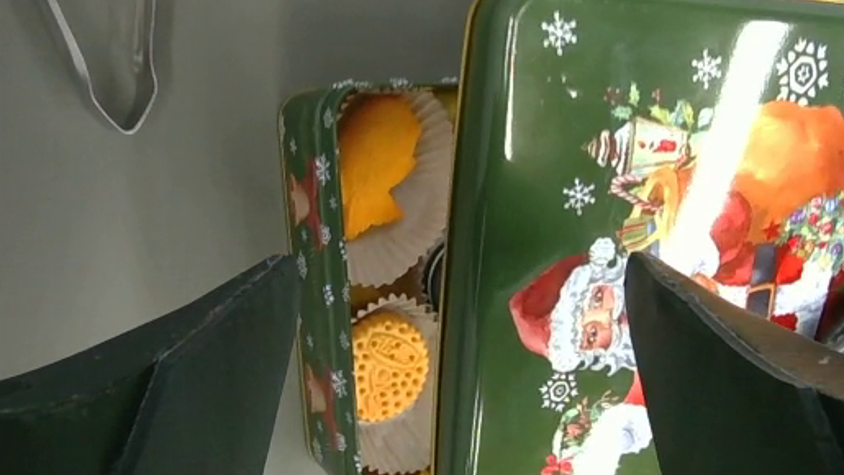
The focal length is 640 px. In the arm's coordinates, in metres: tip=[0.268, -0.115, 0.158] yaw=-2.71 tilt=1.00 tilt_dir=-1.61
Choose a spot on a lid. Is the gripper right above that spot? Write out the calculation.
Lid: pixel (759, 138)
Going straight down, the gripper lands at: (437, 265)
Gap right in the picture ≈ 0.080 m
Gap up in the picture ≈ 0.032 m
Picture right, in the arm's axes = (cos(yaw), sin(yaw)) = (cos(-2.71), sin(-2.71)) = (-0.908, -0.418)
Picture up, in the arm's axes = (-sin(yaw), cos(yaw)) = (0.418, -0.908)
Move = gap right × picture right + gap up × picture up = 0.080 × (-0.908, -0.418) + 0.032 × (0.418, -0.908) = (-0.059, -0.062) m
Target = tip + move = (0.268, -0.115) + (-0.059, -0.062) = (0.209, -0.177) m
Distance to move = √((-0.059)² + (-0.062)²) = 0.086 m
Lined up (within 0.02 m)? 0.086 ≥ 0.02, so no
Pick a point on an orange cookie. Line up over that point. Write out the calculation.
Orange cookie: pixel (390, 354)
Going straight down, the gripper lands at: (437, 265)
Gap right in the picture ≈ 0.048 m, after correcting for the viewing angle (in raw pixels, the point is left of the landing spot)
Gap up in the picture ≈ -0.056 m
Picture right, in the arm's axes = (cos(yaw), sin(yaw)) = (cos(-2.71), sin(-2.71)) = (-0.908, -0.418)
Picture up, in the arm's axes = (-sin(yaw), cos(yaw)) = (0.418, -0.908)
Move = gap right × picture right + gap up × picture up = 0.048 × (-0.908, -0.418) + (-0.056) × (0.418, -0.908) = (-0.067, 0.031) m
Target = tip + move = (0.268, -0.115) + (-0.067, 0.031) = (0.201, -0.084) m
Distance to move = √((-0.067)² + 0.031²) = 0.074 m
Already lined up (within 0.02 m)? 0.074 ≥ 0.02, so no
